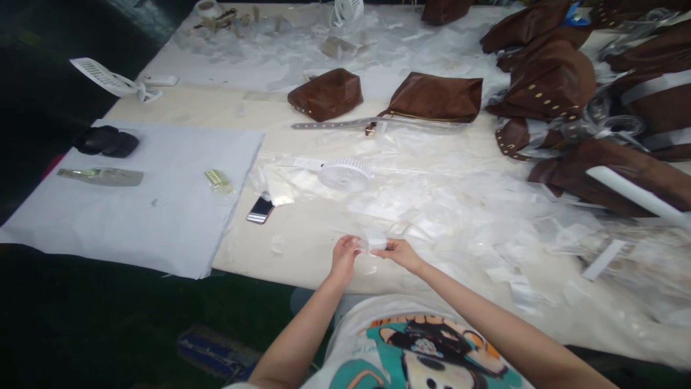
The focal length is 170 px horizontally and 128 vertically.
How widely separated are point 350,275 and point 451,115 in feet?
2.68

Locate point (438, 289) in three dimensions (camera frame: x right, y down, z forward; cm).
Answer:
(17.5, 25.3, 34.6)

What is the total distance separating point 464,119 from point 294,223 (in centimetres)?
83.9

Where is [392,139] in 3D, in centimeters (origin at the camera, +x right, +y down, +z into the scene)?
(16.2, -30.5, 69.4)

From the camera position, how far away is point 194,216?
64.2 centimetres

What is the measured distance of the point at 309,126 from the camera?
2.459 feet

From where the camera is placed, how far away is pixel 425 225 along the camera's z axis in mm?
570

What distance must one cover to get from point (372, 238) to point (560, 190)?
0.62 metres

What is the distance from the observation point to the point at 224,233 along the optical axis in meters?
0.64

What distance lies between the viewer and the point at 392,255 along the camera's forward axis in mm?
409

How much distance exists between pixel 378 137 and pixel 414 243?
537 mm

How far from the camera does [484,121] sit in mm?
691

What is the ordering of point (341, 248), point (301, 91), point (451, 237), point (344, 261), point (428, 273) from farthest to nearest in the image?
point (301, 91) → point (451, 237) → point (341, 248) → point (344, 261) → point (428, 273)

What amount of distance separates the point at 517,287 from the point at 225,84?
1.62 metres

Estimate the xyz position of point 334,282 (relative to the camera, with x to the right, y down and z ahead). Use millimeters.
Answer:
(-41, 257, 379)

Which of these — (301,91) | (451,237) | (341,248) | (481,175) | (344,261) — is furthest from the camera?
(301,91)

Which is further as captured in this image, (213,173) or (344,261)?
(213,173)

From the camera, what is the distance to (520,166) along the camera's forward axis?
2.089 feet

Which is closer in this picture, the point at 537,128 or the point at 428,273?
the point at 428,273

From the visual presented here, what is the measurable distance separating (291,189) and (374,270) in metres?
0.49

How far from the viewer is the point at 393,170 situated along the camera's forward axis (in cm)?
66.2

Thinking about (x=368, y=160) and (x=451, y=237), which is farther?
(x=368, y=160)

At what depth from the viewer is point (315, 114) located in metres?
0.71
